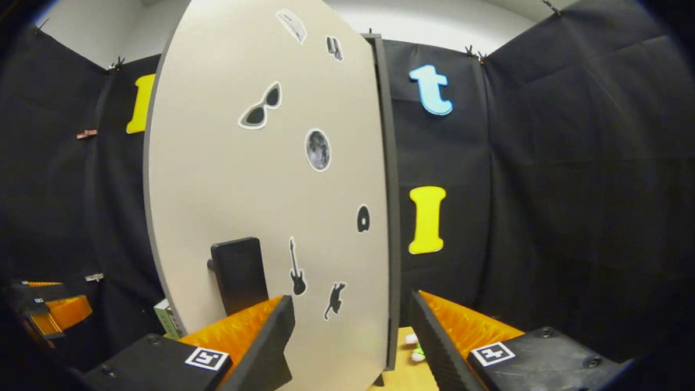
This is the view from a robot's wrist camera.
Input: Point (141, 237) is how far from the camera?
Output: Roughly 580 millimetres.
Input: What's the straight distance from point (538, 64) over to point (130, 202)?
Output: Roughly 1549 millimetres.
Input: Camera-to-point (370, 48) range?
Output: Roughly 389 millimetres.
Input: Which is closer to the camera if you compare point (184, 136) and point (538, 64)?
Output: Point (184, 136).
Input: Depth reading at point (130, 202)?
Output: Roughly 564 millimetres.
